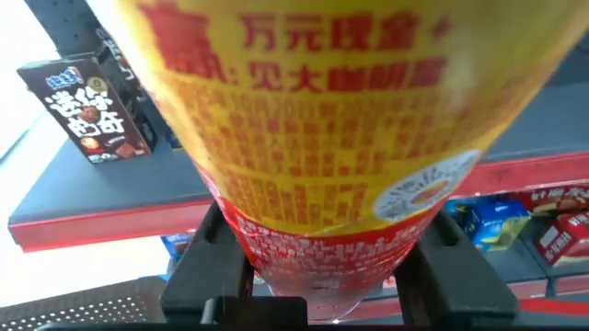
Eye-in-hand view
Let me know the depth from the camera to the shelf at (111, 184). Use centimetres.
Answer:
39.7
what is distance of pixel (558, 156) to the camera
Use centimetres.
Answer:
36.0
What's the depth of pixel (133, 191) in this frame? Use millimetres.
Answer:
385
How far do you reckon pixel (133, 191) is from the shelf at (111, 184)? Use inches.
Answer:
1.5
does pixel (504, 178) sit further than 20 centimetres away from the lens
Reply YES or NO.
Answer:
YES
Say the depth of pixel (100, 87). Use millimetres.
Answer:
354
